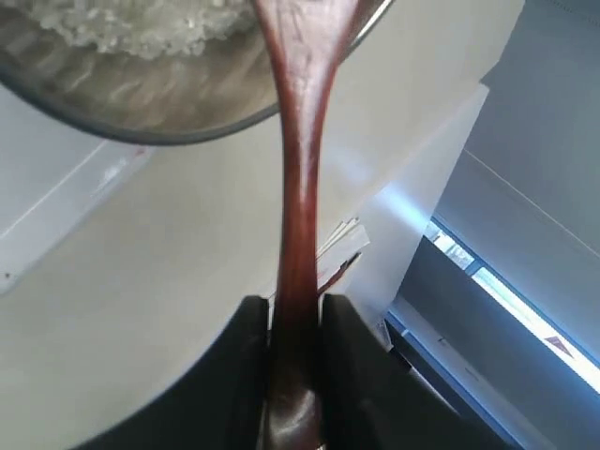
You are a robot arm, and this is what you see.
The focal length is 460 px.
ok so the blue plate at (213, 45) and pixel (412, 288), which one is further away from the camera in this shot I can't see the blue plate here.
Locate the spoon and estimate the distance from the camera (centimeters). (298, 187), 10 cm
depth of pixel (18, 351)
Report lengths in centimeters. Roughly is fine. 25 cm
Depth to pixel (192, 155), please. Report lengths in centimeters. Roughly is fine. 24 cm
